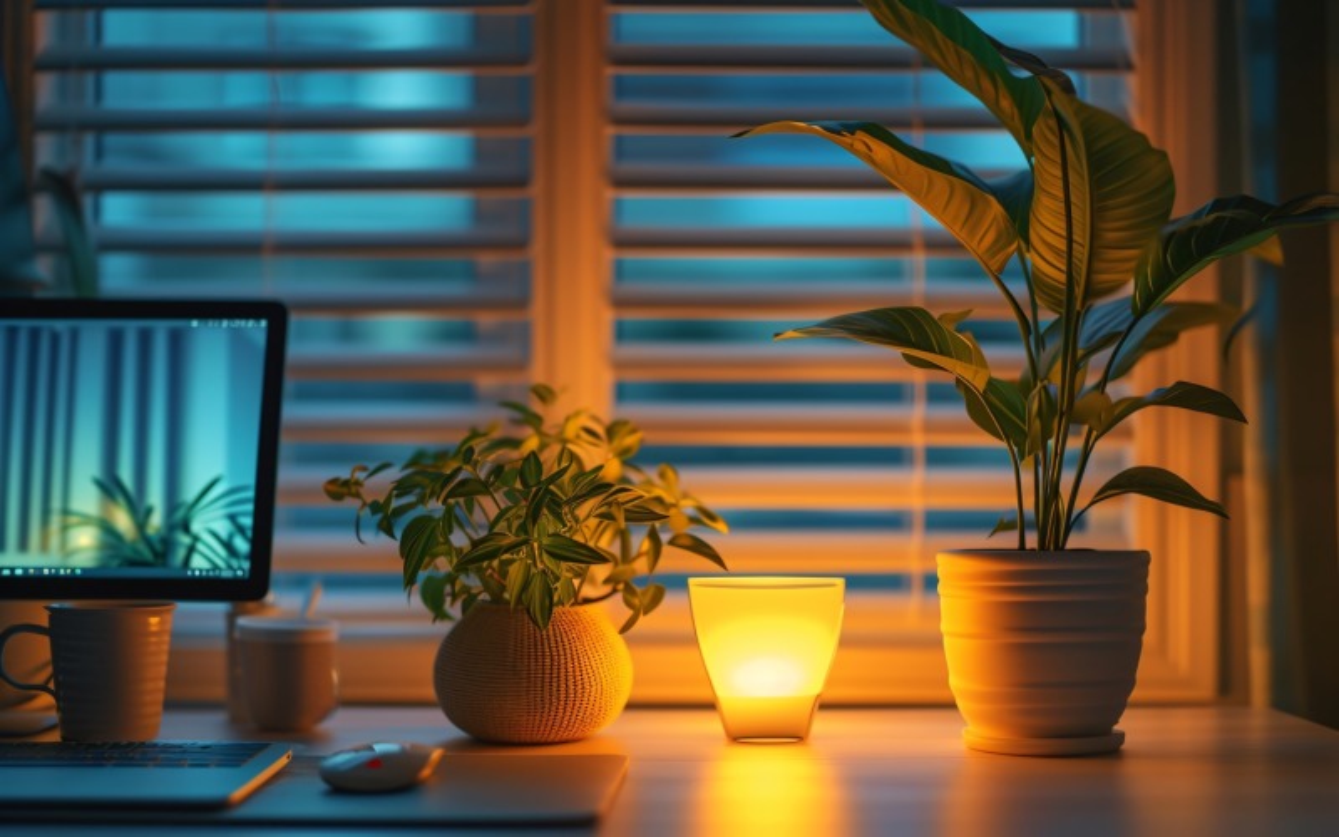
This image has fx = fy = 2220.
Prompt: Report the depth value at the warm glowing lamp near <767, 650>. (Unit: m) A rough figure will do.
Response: 1.77 m

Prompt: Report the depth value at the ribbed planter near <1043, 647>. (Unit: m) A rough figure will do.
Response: 1.71 m

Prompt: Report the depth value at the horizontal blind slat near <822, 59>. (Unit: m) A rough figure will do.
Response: 2.03 m

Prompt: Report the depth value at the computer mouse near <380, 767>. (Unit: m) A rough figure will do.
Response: 1.54 m

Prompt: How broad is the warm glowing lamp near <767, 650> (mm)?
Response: 110 mm

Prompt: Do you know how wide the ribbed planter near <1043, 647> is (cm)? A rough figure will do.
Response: 15 cm

